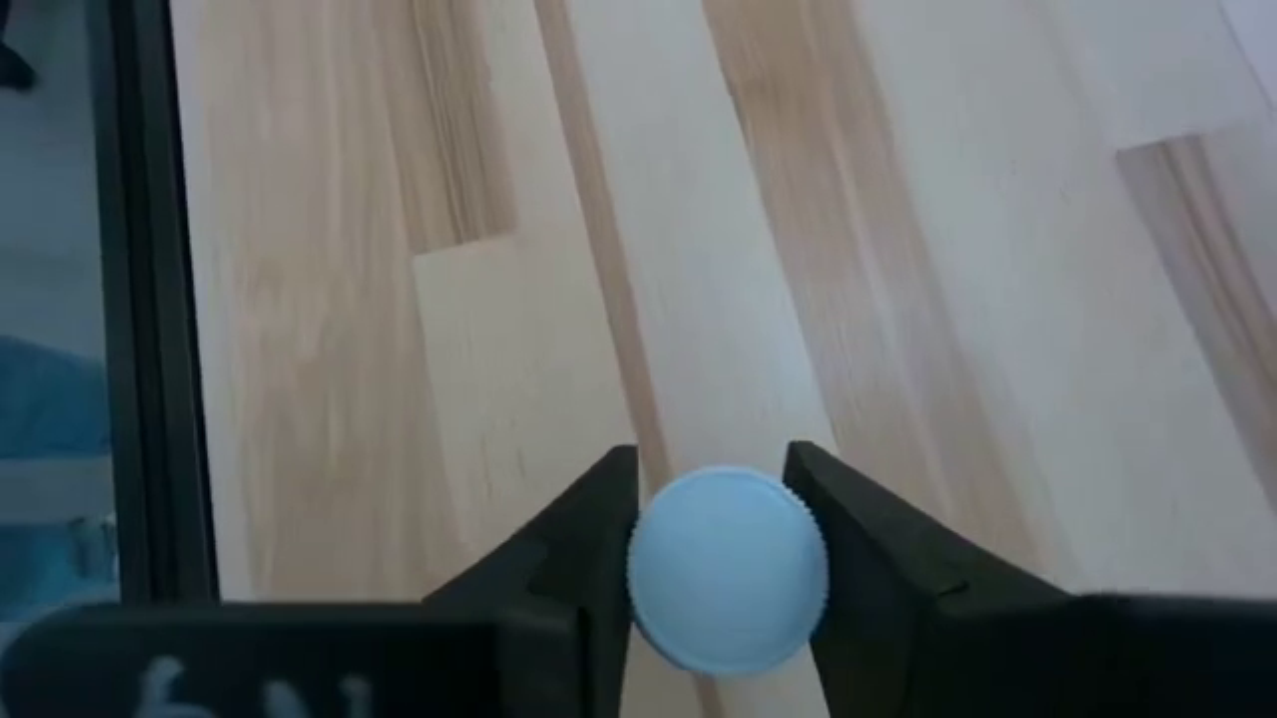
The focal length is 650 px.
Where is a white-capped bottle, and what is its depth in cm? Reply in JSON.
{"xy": [727, 569], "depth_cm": 8.0}
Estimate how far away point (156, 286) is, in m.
0.158
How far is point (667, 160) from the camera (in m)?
0.168
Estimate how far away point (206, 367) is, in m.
0.154
